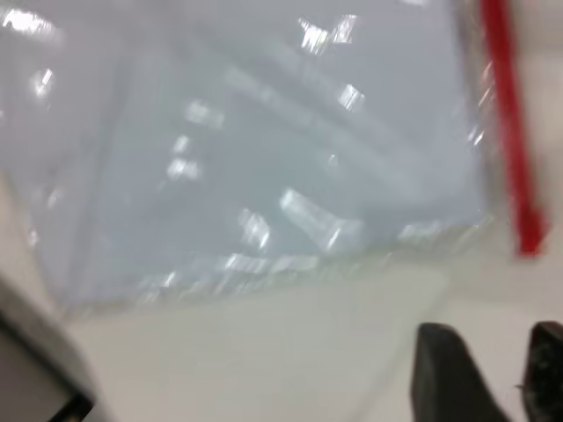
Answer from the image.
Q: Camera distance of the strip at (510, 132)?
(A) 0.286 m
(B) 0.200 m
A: (B)
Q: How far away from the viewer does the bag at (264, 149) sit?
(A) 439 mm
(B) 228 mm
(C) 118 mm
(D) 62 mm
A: (B)
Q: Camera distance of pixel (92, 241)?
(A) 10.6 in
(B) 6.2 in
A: (A)
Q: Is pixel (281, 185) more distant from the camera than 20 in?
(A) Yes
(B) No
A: (B)
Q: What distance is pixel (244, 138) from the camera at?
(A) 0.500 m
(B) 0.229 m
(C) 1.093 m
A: (B)
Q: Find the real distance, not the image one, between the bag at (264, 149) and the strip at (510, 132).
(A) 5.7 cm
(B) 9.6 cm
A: (B)
